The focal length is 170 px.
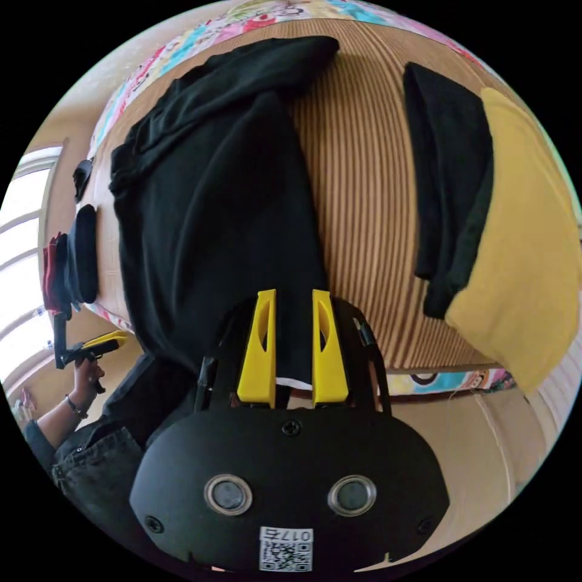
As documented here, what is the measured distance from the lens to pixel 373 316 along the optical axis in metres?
0.15
